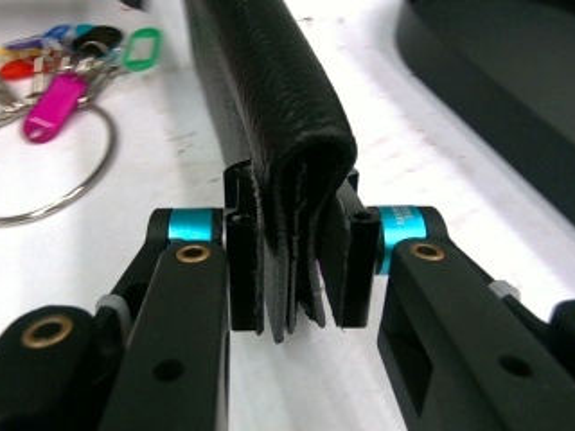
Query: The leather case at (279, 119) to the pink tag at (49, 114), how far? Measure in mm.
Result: About 179 mm.
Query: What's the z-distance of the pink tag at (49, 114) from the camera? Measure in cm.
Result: About 21.4 cm.
